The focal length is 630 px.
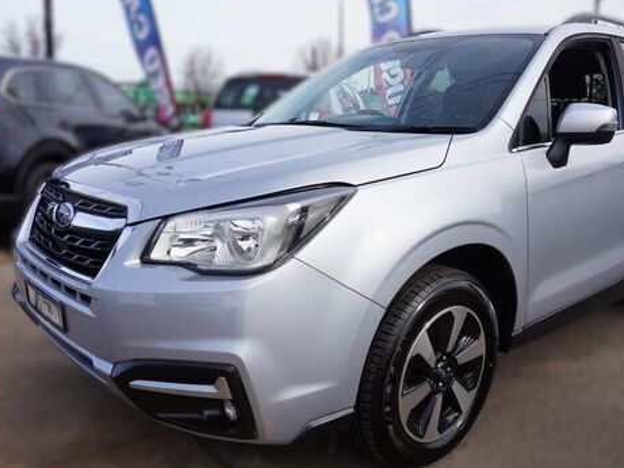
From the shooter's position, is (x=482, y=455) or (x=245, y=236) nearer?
(x=245, y=236)

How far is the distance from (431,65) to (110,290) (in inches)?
69.2

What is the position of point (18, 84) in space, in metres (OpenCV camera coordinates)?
(-2.47, -1.26, 5.51)

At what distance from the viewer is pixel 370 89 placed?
2.97 m

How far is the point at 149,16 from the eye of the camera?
12.5 meters

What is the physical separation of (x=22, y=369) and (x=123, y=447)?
105cm

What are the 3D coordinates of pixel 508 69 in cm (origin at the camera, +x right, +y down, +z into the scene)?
(81, -68, 258)

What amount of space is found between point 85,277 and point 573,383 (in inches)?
85.6

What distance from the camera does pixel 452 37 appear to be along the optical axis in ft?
10.1

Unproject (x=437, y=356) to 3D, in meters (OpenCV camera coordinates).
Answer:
(0.44, 0.43, 2.16)

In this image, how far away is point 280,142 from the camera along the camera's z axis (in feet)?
7.88

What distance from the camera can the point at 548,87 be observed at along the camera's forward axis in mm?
2611

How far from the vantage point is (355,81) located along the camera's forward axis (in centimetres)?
312

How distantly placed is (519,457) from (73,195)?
1861 mm

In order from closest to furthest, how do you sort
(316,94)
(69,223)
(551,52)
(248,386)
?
1. (248,386)
2. (69,223)
3. (551,52)
4. (316,94)

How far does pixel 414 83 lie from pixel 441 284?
1132 millimetres

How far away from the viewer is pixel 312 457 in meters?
2.32

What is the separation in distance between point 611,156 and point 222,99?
7794mm

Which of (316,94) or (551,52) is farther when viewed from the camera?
(316,94)

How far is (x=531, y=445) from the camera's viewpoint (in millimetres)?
2334

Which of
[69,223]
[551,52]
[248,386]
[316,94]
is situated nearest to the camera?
[248,386]

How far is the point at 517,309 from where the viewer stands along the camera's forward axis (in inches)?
95.1

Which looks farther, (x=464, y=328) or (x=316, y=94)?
(x=316, y=94)
